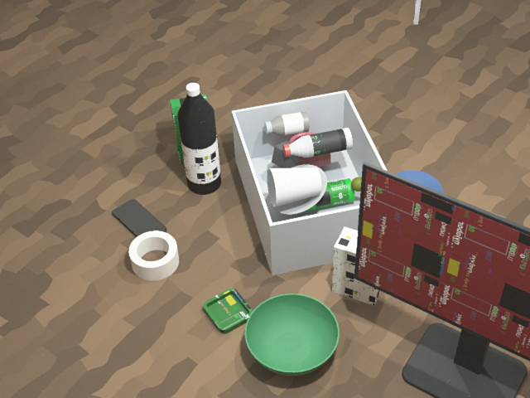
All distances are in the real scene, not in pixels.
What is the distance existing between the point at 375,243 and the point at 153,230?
2.069 ft

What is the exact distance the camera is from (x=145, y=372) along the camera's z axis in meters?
1.693

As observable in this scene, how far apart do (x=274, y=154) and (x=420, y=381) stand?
662mm

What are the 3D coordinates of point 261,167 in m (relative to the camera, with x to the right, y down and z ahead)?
(-0.010, -0.081, 2.108)

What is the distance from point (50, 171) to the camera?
2129mm

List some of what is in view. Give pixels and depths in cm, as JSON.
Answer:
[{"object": "tray", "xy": [227, 310], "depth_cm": 179.3}, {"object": "cup", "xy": [292, 184], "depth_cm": 185.3}]

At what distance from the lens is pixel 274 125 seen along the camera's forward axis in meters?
2.014

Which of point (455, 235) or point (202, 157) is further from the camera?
point (202, 157)

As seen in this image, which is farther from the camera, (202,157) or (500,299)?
(202,157)

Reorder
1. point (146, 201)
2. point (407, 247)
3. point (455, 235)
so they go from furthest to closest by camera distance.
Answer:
point (146, 201) > point (407, 247) > point (455, 235)

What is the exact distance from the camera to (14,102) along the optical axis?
2335 millimetres

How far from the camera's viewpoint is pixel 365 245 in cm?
157.7

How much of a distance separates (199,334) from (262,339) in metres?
0.142

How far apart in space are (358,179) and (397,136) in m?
0.296

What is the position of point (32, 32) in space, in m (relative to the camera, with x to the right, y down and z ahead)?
(-0.743, -0.531, 2.579)

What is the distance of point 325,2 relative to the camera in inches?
104.11

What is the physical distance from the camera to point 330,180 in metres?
2.068

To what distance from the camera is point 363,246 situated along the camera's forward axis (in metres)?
1.581
